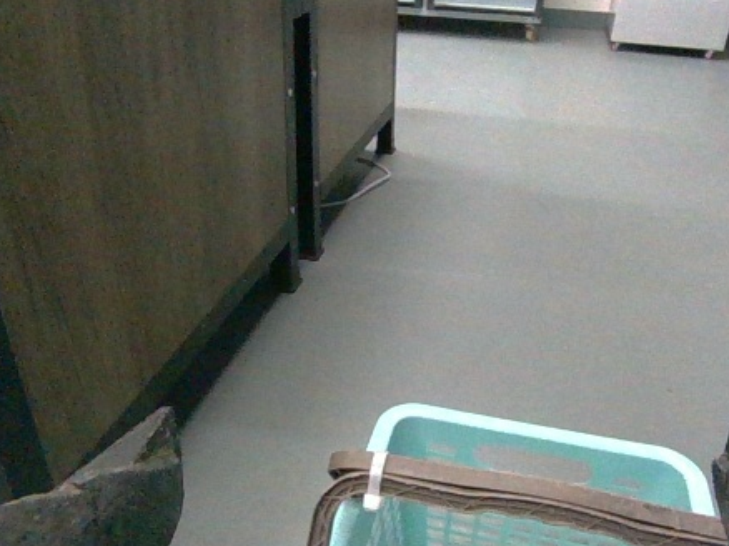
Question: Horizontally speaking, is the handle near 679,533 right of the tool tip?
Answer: yes

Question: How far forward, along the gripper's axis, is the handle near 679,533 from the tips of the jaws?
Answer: 179 mm

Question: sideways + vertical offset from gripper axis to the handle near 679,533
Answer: 156 mm right, 240 mm down

